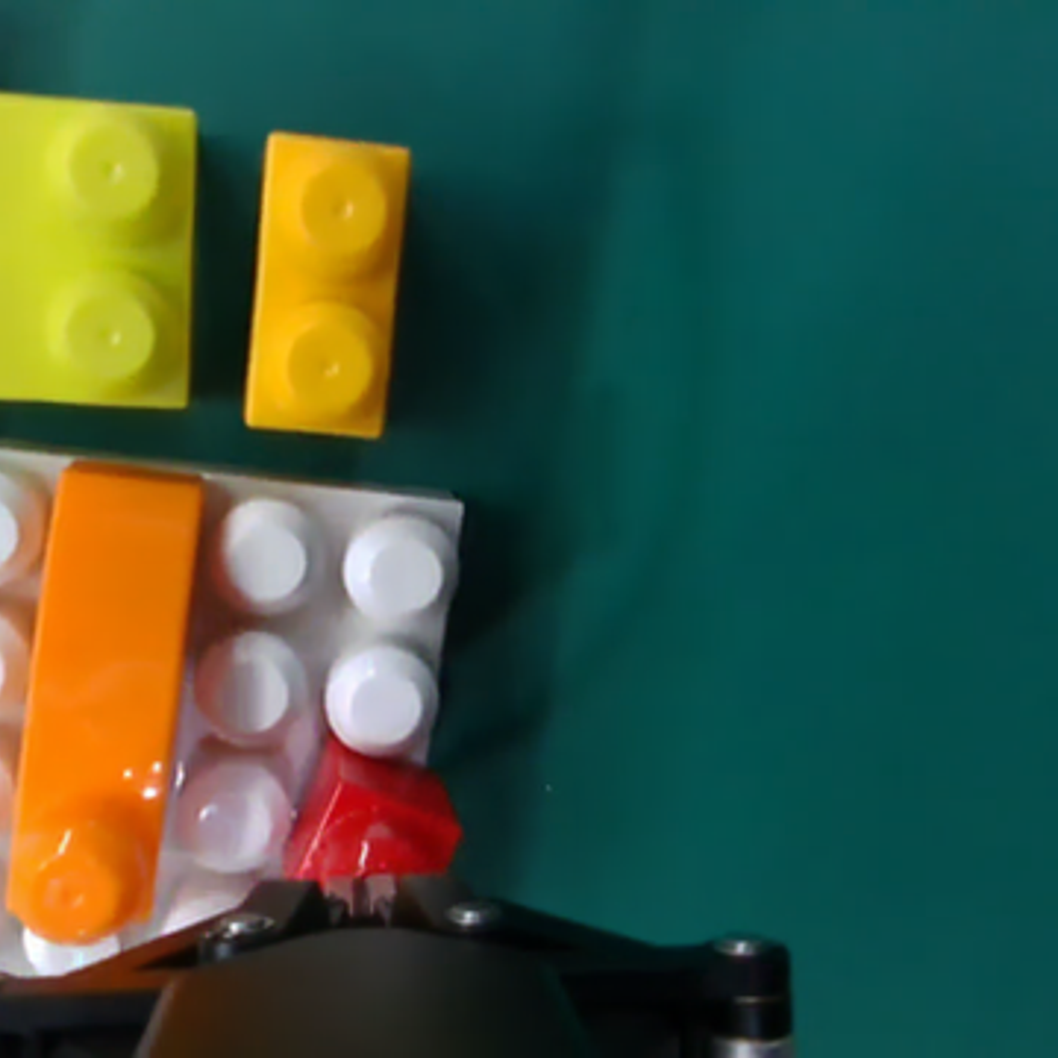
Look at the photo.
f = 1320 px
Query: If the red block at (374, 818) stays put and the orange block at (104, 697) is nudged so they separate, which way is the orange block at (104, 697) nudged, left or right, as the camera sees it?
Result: Left.
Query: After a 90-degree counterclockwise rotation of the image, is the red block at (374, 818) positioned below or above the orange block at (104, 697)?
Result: Above.
